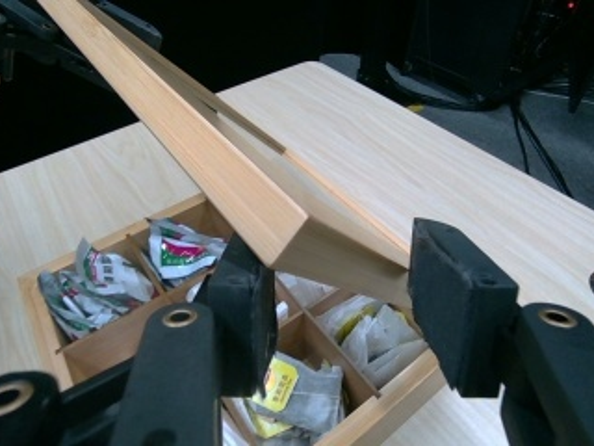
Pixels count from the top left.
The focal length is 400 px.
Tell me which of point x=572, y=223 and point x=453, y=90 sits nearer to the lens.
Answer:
point x=572, y=223
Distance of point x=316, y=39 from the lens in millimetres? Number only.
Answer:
1578
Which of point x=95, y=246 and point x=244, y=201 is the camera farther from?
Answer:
point x=95, y=246
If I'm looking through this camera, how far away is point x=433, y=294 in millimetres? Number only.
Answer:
84
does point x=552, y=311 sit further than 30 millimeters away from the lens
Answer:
Yes
